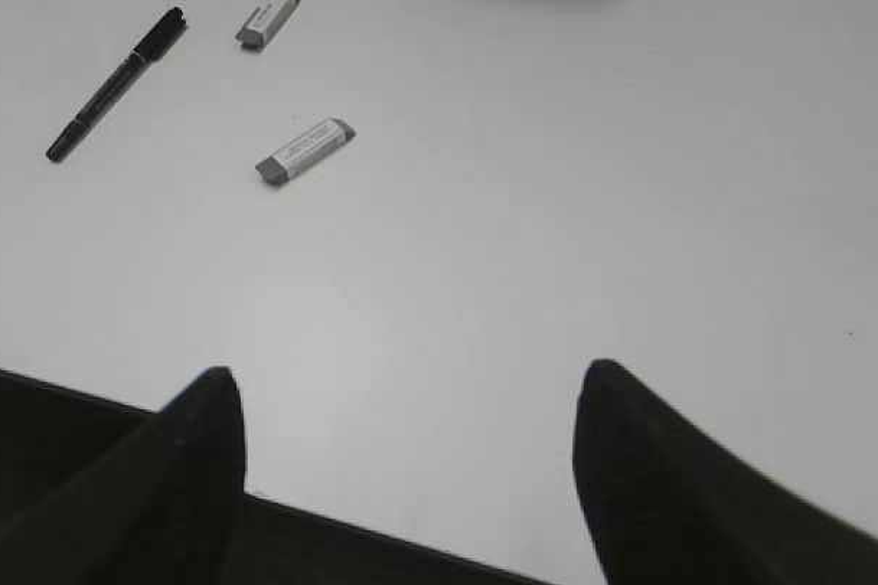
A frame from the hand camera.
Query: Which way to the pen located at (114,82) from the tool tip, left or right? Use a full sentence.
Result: Aligning the TCP with the pen located at (114,82) requires a shift to the left.
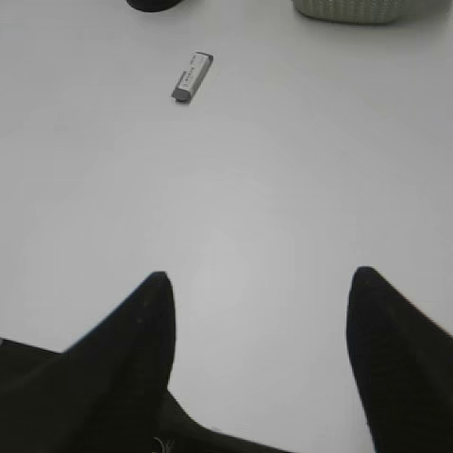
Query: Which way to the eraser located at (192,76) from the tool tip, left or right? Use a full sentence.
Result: Aligning the TCP with the eraser located at (192,76) requires a shift to the left.
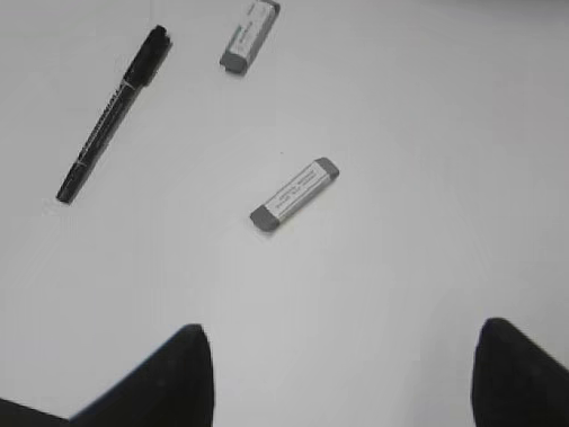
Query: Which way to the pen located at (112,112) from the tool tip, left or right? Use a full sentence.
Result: Aligning the TCP with the pen located at (112,112) requires a shift to the left.
